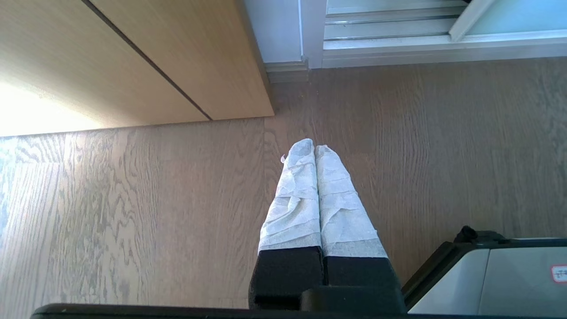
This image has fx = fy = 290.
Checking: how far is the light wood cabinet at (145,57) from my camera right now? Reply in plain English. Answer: Estimated at 432 millimetres.
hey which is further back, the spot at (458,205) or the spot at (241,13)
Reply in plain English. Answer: The spot at (458,205) is the more distant one.
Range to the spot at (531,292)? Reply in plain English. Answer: It's 395 millimetres away.
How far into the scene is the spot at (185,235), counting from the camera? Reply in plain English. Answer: The depth is 683 millimetres.
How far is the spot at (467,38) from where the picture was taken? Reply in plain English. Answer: I'd estimate 650 millimetres.
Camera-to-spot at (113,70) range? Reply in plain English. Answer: 461 millimetres, roughly.
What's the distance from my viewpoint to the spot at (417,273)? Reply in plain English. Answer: Looks like 474 millimetres.
